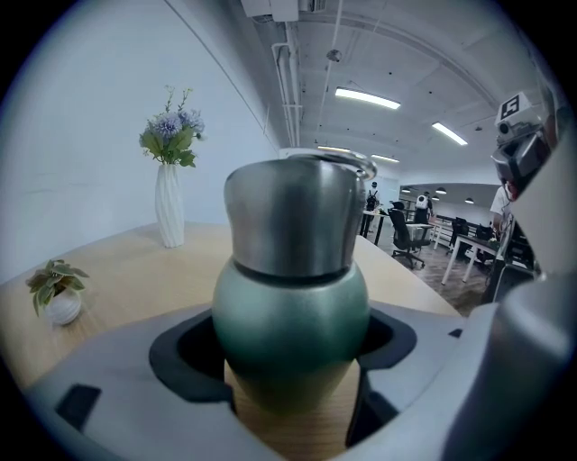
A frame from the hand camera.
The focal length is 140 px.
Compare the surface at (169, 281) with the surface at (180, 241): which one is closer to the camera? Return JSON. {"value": "surface at (169, 281)"}
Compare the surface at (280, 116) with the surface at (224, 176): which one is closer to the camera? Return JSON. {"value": "surface at (224, 176)"}
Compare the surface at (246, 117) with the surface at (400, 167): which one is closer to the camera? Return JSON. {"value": "surface at (246, 117)"}
